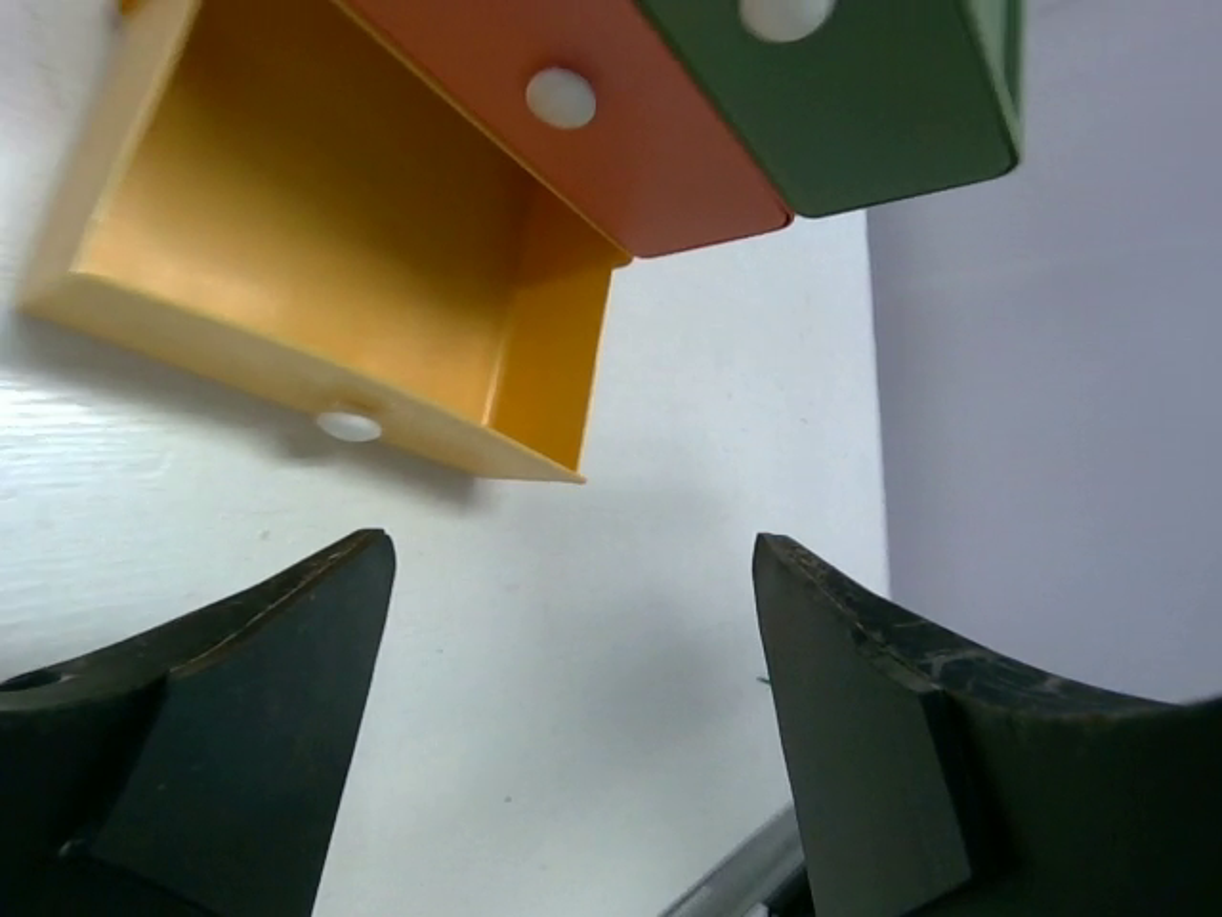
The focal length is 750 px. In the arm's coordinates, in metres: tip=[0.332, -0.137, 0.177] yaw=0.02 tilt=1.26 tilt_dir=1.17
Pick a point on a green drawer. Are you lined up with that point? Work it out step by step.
Green drawer: at (892, 104)
Where the gripper would land if lowered vertically: (206, 566)
Error right in the image ≈ 0.089 m
Error up in the image ≈ 0.129 m
Image right, in the arm's axes = (cos(yaw), sin(yaw)) = (cos(0.02), sin(0.02)) = (1.000, 0.020)
Image up, in the arm's axes = (-sin(yaw), cos(yaw)) = (-0.020, 1.000)
Move = error right · image right + error up · image up = 0.089 · (1.000, 0.020) + 0.129 · (-0.020, 1.000) = (0.086, 0.131) m
Goal = tip + move = (0.332, -0.137) + (0.086, 0.131) = (0.418, -0.006) m
Length of the move = √(0.086² + 0.131²) = 0.157 m
Lined up (within 0.02 m)? 0.157 ≥ 0.02, so no
